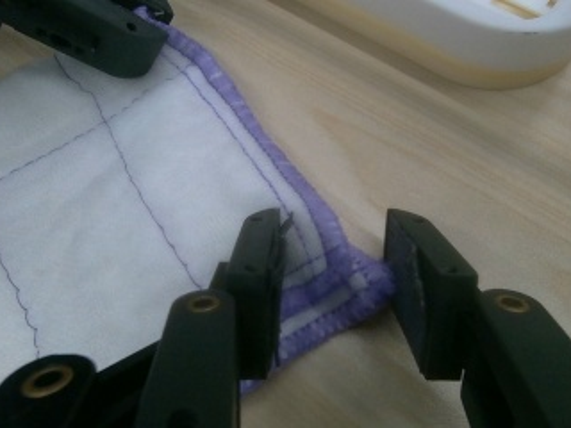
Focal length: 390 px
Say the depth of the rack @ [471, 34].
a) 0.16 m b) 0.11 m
b

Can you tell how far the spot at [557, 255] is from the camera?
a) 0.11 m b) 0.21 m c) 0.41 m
a

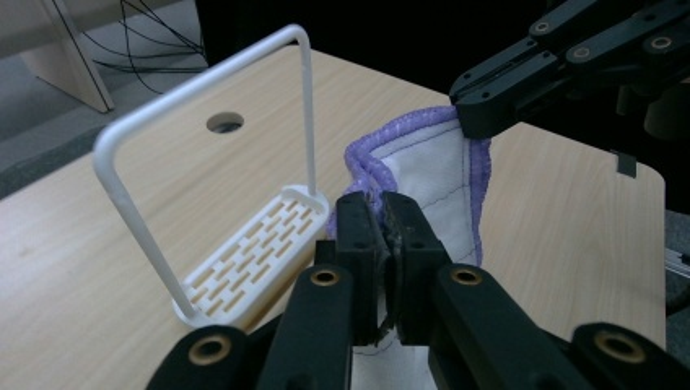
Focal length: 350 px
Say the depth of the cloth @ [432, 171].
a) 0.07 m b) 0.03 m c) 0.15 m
c

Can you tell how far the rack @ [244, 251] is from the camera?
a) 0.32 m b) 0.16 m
a

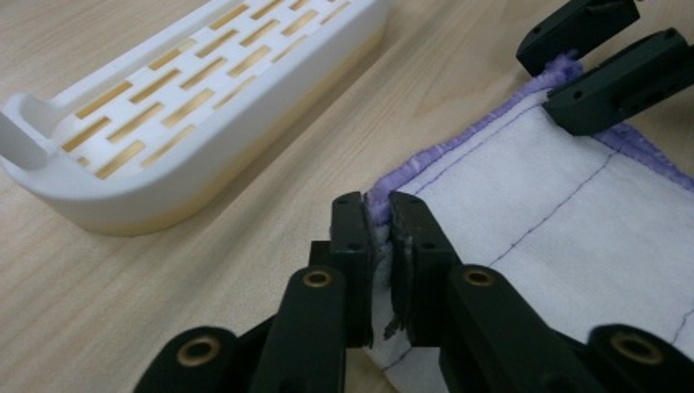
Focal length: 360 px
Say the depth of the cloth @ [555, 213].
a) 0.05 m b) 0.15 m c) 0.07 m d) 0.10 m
d

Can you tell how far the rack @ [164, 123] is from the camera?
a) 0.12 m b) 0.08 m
a

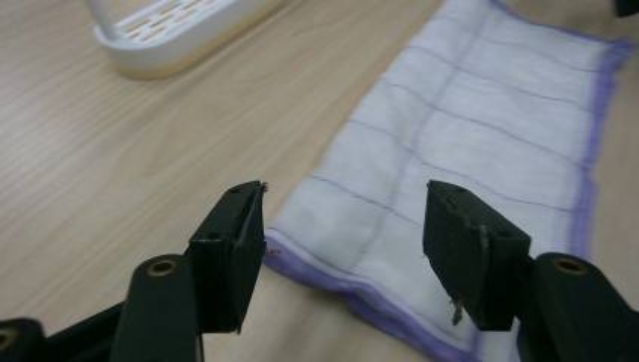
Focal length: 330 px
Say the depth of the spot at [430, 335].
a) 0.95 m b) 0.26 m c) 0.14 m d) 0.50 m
c

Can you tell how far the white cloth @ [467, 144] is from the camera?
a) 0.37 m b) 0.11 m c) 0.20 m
c

